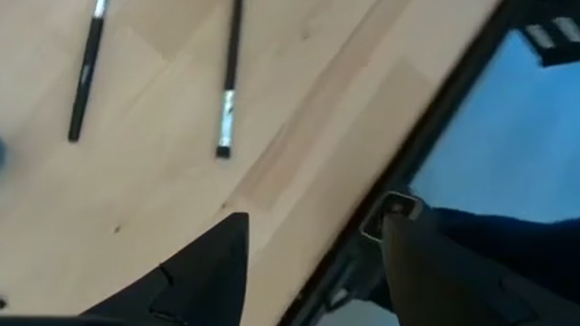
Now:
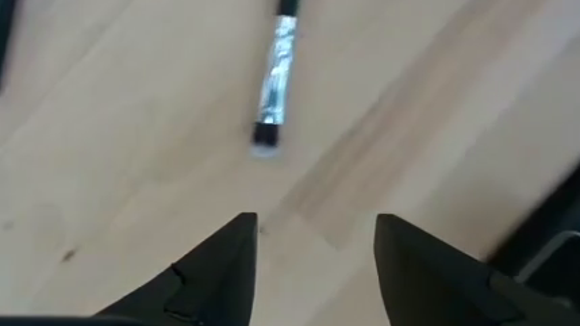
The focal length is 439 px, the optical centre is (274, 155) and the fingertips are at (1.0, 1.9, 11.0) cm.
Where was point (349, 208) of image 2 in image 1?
[272, 189]
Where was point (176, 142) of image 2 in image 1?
[176, 159]
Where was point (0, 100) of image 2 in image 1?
[80, 143]
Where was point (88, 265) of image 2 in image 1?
[131, 235]
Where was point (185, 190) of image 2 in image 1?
[182, 186]
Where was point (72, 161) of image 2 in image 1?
[119, 174]
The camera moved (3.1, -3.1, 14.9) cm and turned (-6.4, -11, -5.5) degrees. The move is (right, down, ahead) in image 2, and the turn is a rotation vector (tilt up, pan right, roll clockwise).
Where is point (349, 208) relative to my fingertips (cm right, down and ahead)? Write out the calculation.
In image 1: (272, 189)
Lens distortion: small
Without the rotation = (272, 189) rotated by (6.4, 11, 5.5) degrees = (356, 144)
Parallax in y = 144 - 208 = -64 px
Pixels from centre = 144 - 155 = -11 px
Depth = (focal length * move down - pixels from centre * move ahead) / parallax = (439 * (-3.1) - (-11) * 14.9) / (-64) = (-1360.9 - (-163.9)) / (-64) = -1197 / (-64) = 18.7 cm
Right of the camera = (x - centre x) * depth / focal length = (349 - 274) * 18.7 / 439 = 3.2 cm
Down from the camera = (y - centre y) * depth / focal length = (208 - 155) * 18.7 / 439 = 2.3 cm
Offset = (right, down, depth) - fingertips = (3.2, 2.3, 18.7) - (1.0, 1.9, 11.0) = (2.2, 0.4, 7.7) cm
Would the fingertips close on that exact spot? no
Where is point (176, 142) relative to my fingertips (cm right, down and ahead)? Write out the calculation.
In image 1: (176, 159)
Lens distortion: small
Without the rotation = (176, 159) rotated by (6.4, 11, 5.5) degrees = (264, 105)
Parallax in x = 264 - 176 = 88 px
Pixels from centre = 264 - 274 = -10 px
Depth = (focal length * move right - pixels from centre * move ahead) / parallax = (439 * 3.1 - (-10) * 14.9) / 88 = (1360.9 - (-149)) / 88 = 1509.9 / 88 = 17.2 cm
Right of the camera = (x - centre x) * depth / focal length = (176 - 274) * 17.2 / 439 = -3.8 cm
Down from the camera = (y - centre y) * depth / focal length = (142 - 155) * 17.2 / 439 = -0.5 cm
Offset = (right, down, depth) - fingertips = (-3.8, -0.5, 17.2) - (1.0, 1.9, 11.0) = (-4.8, -2.4, 6.2) cm
Would the fingertips close on that exact spot? no
